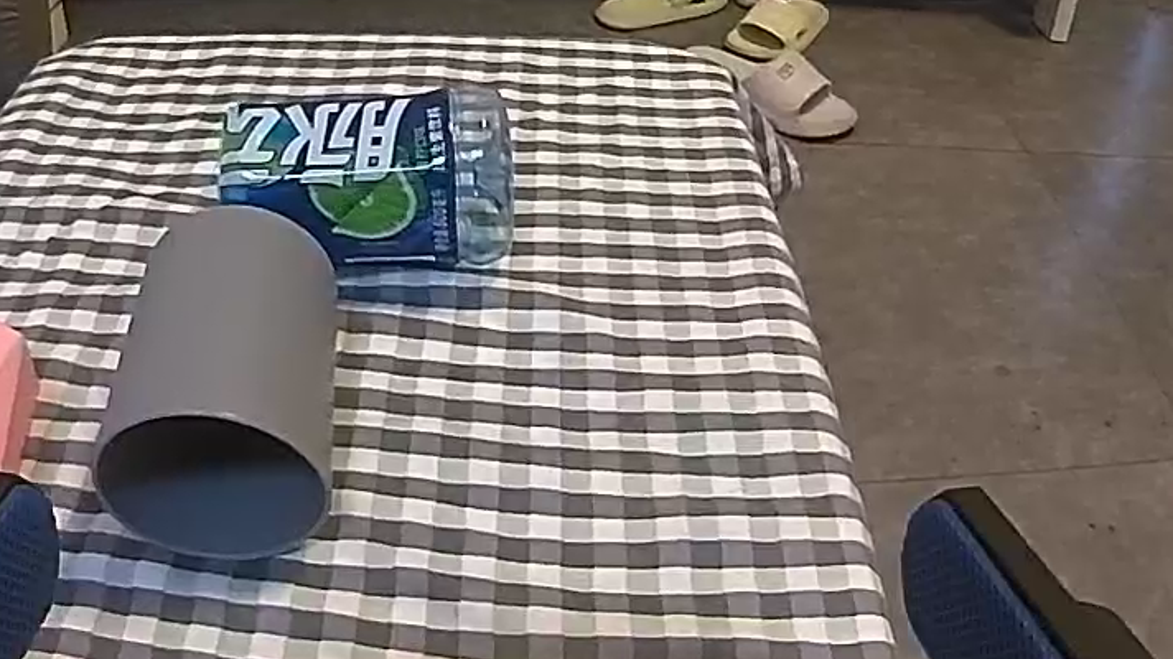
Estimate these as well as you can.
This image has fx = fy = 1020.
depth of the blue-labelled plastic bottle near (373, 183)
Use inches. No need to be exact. 15in.
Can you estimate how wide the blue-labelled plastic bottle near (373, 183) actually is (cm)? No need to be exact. 7cm.
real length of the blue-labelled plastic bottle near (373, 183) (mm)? 112mm.
